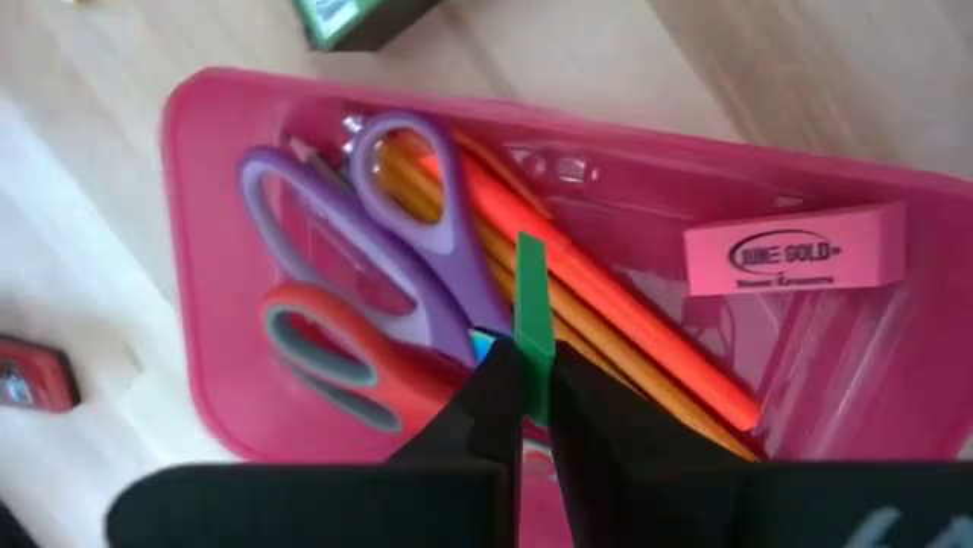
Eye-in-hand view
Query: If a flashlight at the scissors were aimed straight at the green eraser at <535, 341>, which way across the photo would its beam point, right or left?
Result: Right
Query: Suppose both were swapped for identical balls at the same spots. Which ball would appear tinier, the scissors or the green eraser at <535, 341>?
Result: The scissors
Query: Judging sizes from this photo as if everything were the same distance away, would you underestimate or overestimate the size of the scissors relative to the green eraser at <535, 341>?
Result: Underestimate
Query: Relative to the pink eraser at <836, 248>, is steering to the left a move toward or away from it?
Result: Away from
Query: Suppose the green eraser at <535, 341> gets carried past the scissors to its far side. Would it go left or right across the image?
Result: Left
